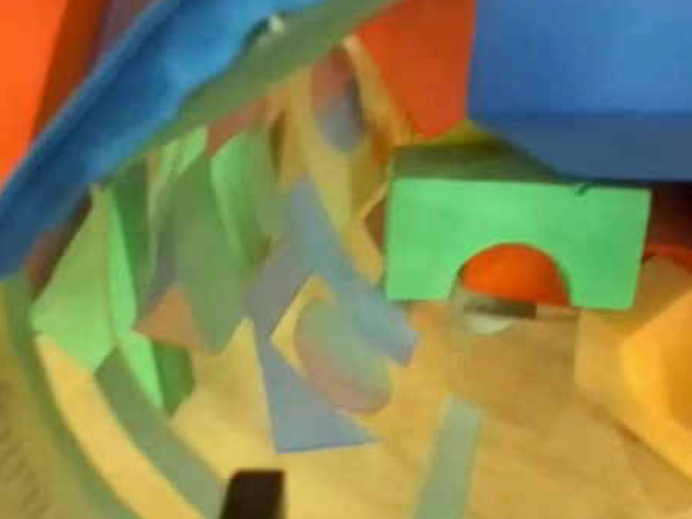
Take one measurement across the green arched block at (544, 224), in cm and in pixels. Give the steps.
Real span ≈ 8.0 cm
Edges: (383, 217), (647, 229)
Apparent span = √((647 − 383)² + (229 − 217)²) = 264 px
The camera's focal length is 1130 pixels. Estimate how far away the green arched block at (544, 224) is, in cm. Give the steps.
Depth = focal length × real span / apparent span = 1130 × 8.0 / 264 = 34.2 cm
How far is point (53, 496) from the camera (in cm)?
21.4
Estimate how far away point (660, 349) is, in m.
0.346
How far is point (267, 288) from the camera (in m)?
0.305
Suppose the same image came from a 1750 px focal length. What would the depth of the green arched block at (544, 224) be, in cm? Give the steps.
Depth = focal length × real span / apparent span = 1750 × 8.0 / 264 = 53.0 cm
